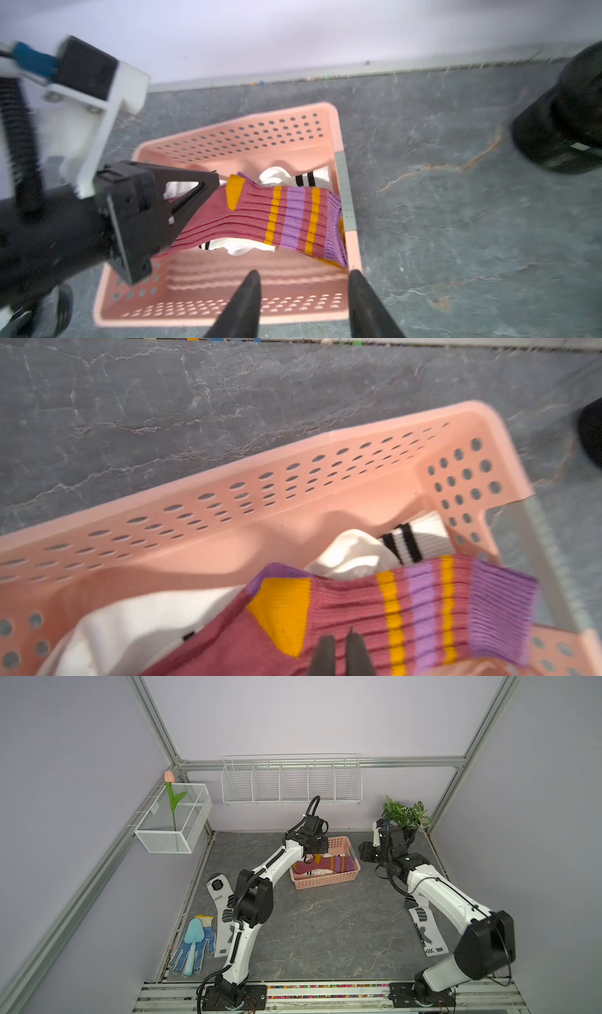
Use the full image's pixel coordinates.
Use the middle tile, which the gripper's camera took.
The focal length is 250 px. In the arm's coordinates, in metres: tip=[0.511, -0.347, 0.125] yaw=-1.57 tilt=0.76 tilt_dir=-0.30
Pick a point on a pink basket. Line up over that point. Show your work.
Pink basket: pixel (246, 504)
Going straight down, the gripper lands at: (307, 620)
Error right in the picture ≈ -0.042 m
Error up in the picture ≈ 0.067 m
Picture right, in the arm's axes = (cos(yaw), sin(yaw)) = (cos(-1.57), sin(-1.57)) = (0.001, -1.000)
Picture up, in the arm's axes = (-sin(yaw), cos(yaw)) = (1.000, 0.001)
Move = error right * picture right + error up * picture up = -0.042 * (0.001, -1.000) + 0.067 * (1.000, 0.001) = (0.067, 0.042) m
Goal = tip + move = (0.511, -0.347) + (0.067, 0.042) = (0.578, -0.305) m
Distance to move = sqrt(0.067^2 + 0.042^2) = 0.079 m
Lined up before the move (within 0.02 m)? 0.079 >= 0.02, so no
